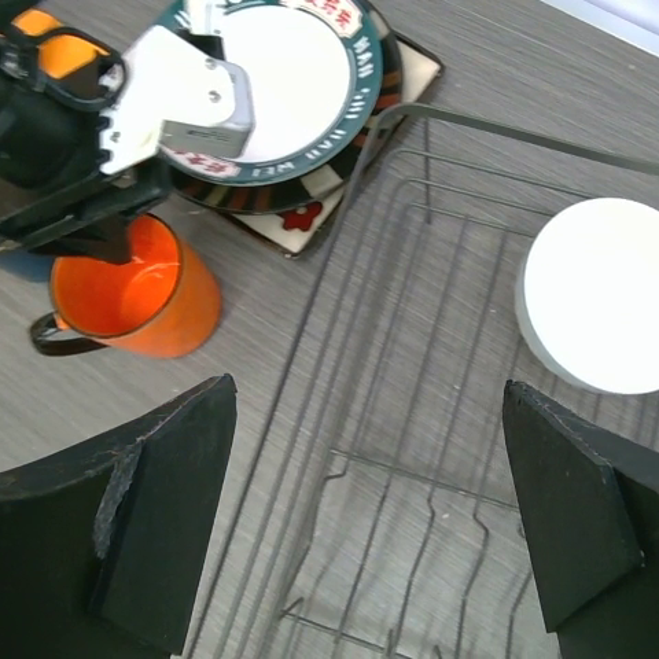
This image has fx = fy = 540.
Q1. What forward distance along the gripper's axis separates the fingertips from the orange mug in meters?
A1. Approximately 0.185 m.

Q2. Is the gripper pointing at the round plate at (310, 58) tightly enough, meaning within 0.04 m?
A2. no

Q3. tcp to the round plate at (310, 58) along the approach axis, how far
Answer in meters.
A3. Something like 0.367 m.

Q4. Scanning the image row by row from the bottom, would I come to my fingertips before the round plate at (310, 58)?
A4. Yes.

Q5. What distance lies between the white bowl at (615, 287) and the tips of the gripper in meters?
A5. 0.224 m in a straight line.

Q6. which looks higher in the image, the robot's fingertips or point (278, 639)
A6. The robot's fingertips are higher in the image.

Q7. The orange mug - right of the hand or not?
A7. no

